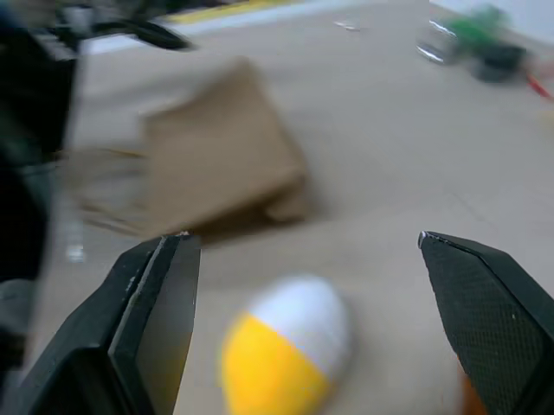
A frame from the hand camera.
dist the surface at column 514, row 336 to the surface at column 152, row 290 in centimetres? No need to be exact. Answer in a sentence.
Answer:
The vector from the surface at column 514, row 336 to the surface at column 152, row 290 has a length of 7 centimetres.
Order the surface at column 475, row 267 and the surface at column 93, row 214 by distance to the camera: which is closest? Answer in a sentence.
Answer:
Looking at the surface at column 475, row 267 and the surface at column 93, row 214, the camera sits closer to the surface at column 475, row 267.
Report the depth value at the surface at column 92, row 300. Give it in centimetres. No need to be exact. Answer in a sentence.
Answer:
The surface at column 92, row 300 appears at a camera distance of 6 centimetres.
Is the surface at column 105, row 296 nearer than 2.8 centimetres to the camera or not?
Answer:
No.
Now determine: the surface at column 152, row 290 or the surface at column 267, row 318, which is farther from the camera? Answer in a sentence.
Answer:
Between the surface at column 267, row 318 and the surface at column 152, row 290, the one that lies farther from the camera is the surface at column 267, row 318.
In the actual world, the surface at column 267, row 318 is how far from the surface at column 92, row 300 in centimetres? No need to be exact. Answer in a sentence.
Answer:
The actual distance between the surface at column 267, row 318 and the surface at column 92, row 300 is close to 14 centimetres.
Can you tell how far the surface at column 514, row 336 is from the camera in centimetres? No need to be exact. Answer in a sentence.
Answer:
Relative to the camera, the surface at column 514, row 336 sits at a depth of 6 centimetres.
